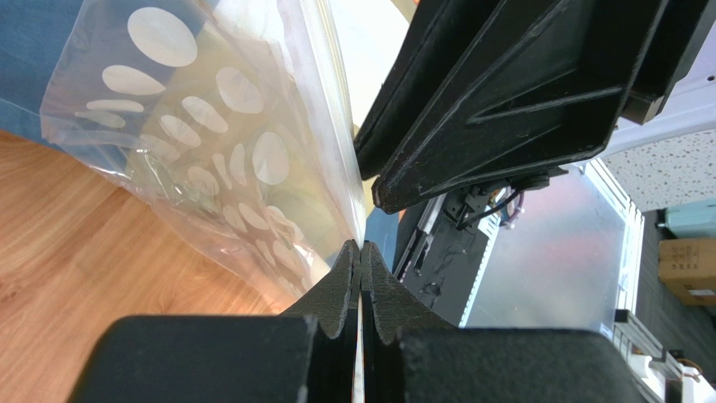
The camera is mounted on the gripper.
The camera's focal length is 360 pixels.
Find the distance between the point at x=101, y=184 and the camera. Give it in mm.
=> 318 mm.
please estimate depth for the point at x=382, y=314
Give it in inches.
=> 3.1 in.
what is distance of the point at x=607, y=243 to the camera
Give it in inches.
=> 31.2 in.
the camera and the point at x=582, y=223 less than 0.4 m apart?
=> No.
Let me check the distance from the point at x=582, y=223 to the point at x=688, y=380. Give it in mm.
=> 444 mm.
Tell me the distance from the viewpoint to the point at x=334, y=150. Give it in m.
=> 0.125 m.
